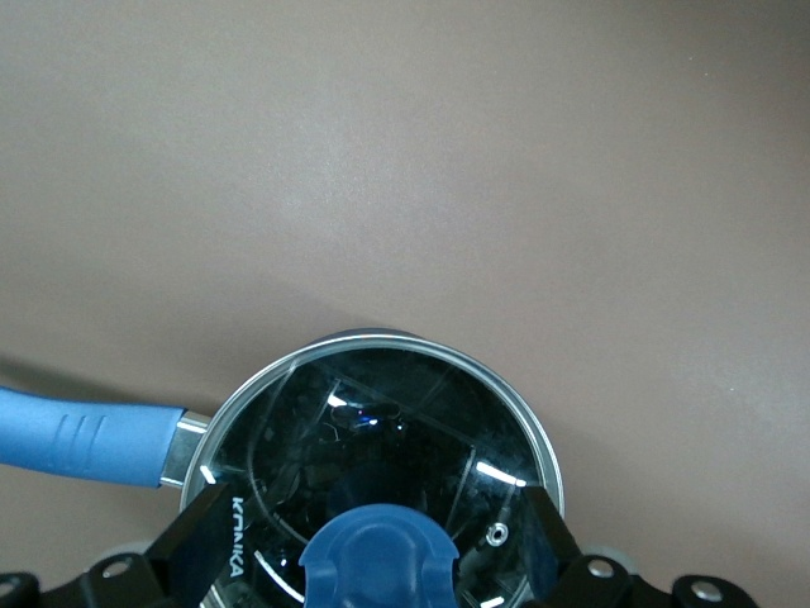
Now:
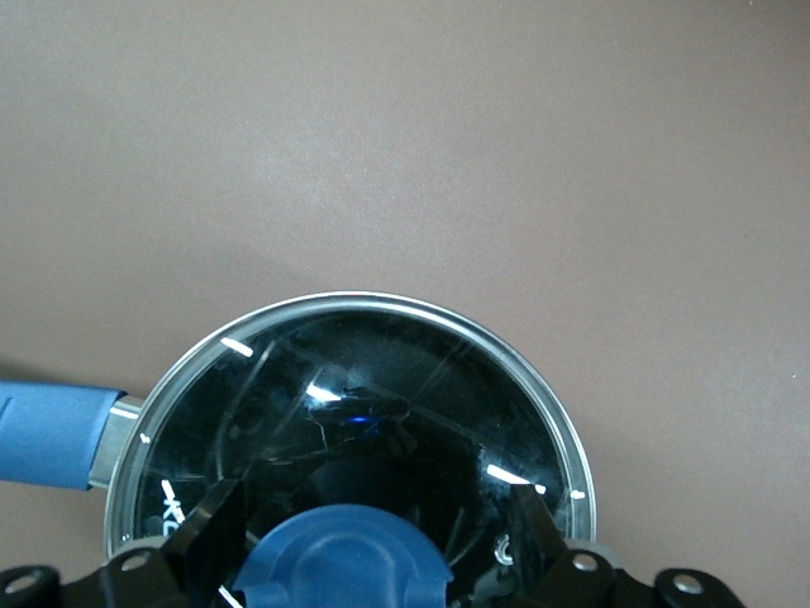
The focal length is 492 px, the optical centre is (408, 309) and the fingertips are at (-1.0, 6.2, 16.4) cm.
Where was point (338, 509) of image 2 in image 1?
[372, 507]
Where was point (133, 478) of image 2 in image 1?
[201, 477]
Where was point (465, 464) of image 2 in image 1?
[463, 466]
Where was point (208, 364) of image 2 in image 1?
[259, 391]
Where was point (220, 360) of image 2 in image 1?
[268, 387]
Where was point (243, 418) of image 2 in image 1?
[279, 425]
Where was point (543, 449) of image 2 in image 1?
[525, 456]
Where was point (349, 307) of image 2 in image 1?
[371, 345]
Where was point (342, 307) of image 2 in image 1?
[365, 345]
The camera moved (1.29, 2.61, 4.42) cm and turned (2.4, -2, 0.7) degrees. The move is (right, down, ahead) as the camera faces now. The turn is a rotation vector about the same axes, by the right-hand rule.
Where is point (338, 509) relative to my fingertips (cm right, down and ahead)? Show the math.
Match in image 1: (372, 507)
Lens distortion: small
With the camera's turn undone = (372, 507) rotated by (-2.4, 2, -0.7) degrees = (391, 531)
Disparity in x = 391 - 338 = 53 px
Pixels from centre = 391 - 408 = -17 px
Depth = (focal length × move right - pixels from centre × move ahead) / disparity = (492 × 1.29 - (-17) × 4.42) / 53 = (634.68 - (-75.14)) / 53 = 709.82 / 53 = 13.4 cm
Right of the camera = (x - centre x) × depth / focal length = (338 - 408) × 13.4 / 492 = -1.9 cm
Down from the camera = (y - centre y) × depth / focal length = (509 - 309) × 13.4 / 492 = 5.4 cm
Offset = (right, down, depth) - fingertips = (-1.9, 5.4, 13.4) - (-1.0, 6.2, 16.4) = (-0.9, -0.8, -3.0) cm
Between the fingers? maybe
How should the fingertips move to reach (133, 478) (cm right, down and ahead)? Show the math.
Match in image 1: (201, 477)
Lens distortion: small
With the camera's turn undone = (201, 477) rotated by (-2.4, 2, -0.7) degrees = (220, 500)
Disparity in x = 220 - 133 = 87 px
Pixels from centre = 220 - 408 = -188 px
Depth = (focal length × move right - pixels from centre × move ahead) / disparity = (492 × 1.29 - (-188) × 4.42) / 87 = (634.68 - (-830.96)) / 87 = 1465.64 / 87 = 16.8 cm
Right of the camera ≈ -9.5 cm
Down from the camera ≈ 5.9 cm
Offset = (right, down, depth) - fingertips = (-9.5, 5.9, 16.8) - (-1.0, 6.2, 16.4) = (-8.5, -0.3, 0.4) cm
Between the fingers? no
